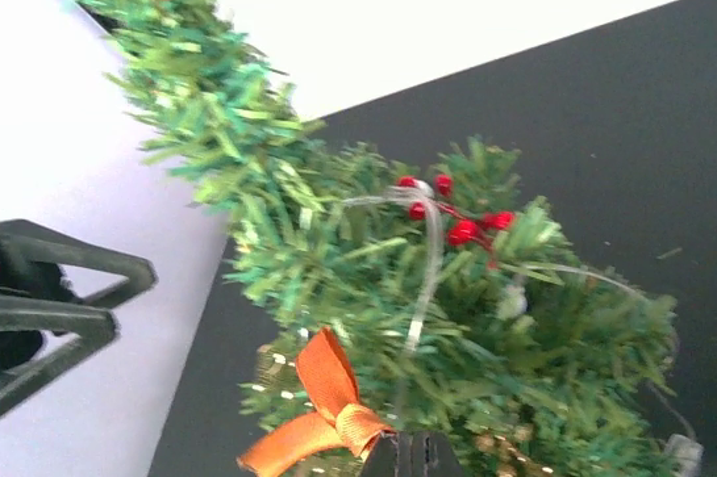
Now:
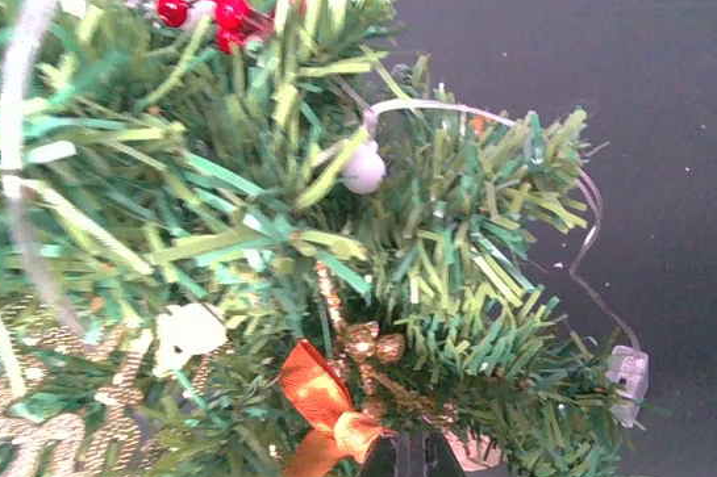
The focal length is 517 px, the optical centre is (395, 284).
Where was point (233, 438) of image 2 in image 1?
out of view
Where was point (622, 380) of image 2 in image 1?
[678, 464]
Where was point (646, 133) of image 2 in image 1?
[716, 245]
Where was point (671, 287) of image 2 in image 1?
out of view
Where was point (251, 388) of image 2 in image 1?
hidden
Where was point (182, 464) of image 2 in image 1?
out of view
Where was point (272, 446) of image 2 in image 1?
out of view
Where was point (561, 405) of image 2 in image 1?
out of view
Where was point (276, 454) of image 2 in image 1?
out of view
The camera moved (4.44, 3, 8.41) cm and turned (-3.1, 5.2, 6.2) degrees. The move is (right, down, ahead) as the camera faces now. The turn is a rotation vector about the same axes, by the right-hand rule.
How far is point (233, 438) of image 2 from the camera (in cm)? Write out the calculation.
Same point in image 1: out of view, so can't triangulate
Depth: about 12.4 cm
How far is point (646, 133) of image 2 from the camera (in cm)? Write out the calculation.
Same point in image 1: (716, 245)
Lens distortion: small
Corrected for the turn = (716, 245) rotated by (3.1, -5.2, -6.2) degrees = (649, 189)
Disparity in y = 189 - 133 = 56 px
Pixels from centre = 189 - 284 = -95 px
Depth = (focal length * move down - pixels from centre * move ahead) / disparity = (517 * 3 - (-95) * 8.41) / 56 = (1551 - (-798.95)) / 56 = 2349.95 / 56 = 42.0 cm
